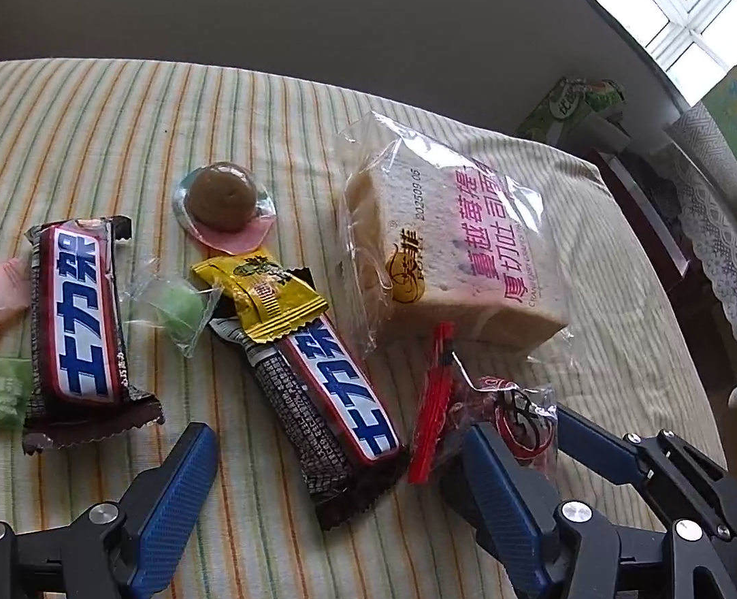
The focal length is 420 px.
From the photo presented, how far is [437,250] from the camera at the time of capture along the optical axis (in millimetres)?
145

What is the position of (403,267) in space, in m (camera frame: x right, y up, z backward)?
(0.011, 0.010, -0.135)

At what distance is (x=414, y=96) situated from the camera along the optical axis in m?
0.712

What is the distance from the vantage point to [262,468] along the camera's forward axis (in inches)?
4.53

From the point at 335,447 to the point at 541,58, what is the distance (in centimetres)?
84.3

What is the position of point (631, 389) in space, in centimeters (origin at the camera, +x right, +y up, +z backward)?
(17.1, -5.5, -22.8)

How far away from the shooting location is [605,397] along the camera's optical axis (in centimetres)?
20.9

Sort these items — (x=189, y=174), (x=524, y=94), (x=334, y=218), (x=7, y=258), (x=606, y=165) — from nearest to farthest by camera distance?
1. (x=7, y=258)
2. (x=189, y=174)
3. (x=334, y=218)
4. (x=606, y=165)
5. (x=524, y=94)

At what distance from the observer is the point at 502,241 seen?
0.166m

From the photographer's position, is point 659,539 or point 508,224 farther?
point 508,224

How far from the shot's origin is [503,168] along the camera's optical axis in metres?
0.285

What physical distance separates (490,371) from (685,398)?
0.219 m

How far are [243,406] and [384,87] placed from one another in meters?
0.695

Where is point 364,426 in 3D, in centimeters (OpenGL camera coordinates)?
(-0.1, -3.7, -11.8)

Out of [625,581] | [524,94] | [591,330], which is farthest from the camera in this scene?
[524,94]

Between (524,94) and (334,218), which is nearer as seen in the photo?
(334,218)

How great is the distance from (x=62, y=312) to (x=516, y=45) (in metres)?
0.814

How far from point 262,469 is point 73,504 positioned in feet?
0.190

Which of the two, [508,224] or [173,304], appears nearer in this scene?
[173,304]

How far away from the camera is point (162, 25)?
0.462 meters

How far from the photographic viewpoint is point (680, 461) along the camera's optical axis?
5.06 inches

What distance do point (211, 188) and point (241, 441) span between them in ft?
0.292

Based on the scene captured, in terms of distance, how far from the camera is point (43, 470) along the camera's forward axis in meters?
0.083
